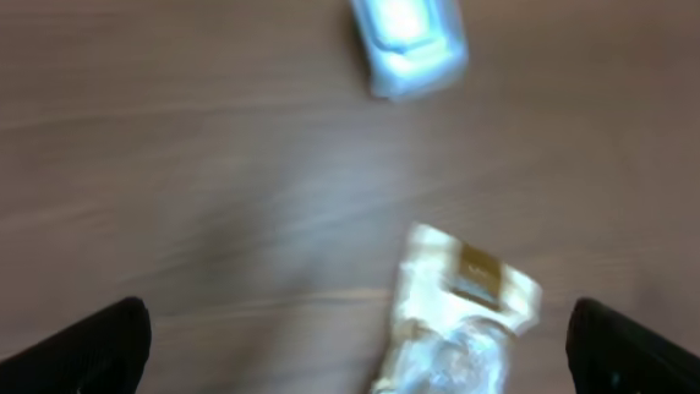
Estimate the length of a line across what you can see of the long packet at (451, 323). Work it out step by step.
Real size ≈ 14.6 cm
Edge pixels: (392, 310), (514, 338)
Apparent size = √((514 - 392)² + (338 - 310)²) = 125 px
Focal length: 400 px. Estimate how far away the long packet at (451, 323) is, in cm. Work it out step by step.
Distance = focal length · real size / apparent size = 400 · 14.6 / 125 = 46.7 cm
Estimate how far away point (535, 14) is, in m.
0.531
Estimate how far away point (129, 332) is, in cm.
8.6
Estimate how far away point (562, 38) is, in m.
0.531
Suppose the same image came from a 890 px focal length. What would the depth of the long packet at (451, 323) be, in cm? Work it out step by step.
Distance = focal length · real size / apparent size = 890 · 14.6 / 125 = 104.0 cm
